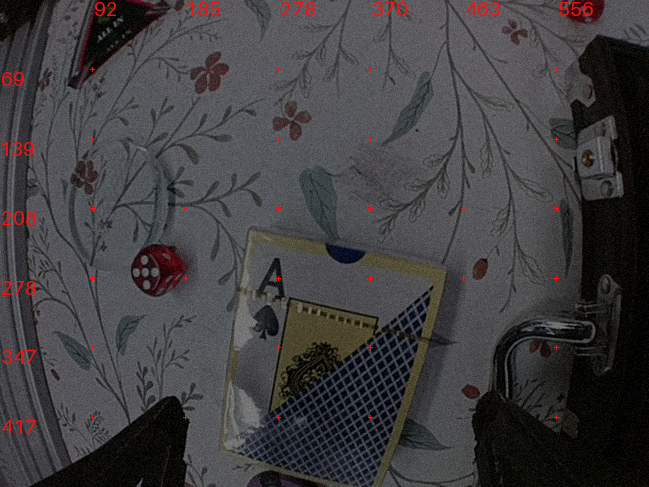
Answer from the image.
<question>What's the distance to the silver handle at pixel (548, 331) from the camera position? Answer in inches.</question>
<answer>4</answer>
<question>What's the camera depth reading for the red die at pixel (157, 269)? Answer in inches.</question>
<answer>5</answer>
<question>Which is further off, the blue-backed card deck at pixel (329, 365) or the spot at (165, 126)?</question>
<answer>spot at (165, 126)</answer>
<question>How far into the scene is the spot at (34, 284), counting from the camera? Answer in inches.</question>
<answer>6</answer>
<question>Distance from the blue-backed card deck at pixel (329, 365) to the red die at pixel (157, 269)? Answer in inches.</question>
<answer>3</answer>
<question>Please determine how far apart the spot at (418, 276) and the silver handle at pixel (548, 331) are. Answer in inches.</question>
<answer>2</answer>
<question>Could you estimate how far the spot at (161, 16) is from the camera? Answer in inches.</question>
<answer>5</answer>
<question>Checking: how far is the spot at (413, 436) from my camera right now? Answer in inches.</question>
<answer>5</answer>
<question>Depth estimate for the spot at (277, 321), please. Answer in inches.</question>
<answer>4</answer>
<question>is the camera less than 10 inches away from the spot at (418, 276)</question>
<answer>yes</answer>
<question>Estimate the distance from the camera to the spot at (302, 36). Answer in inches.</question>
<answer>5</answer>
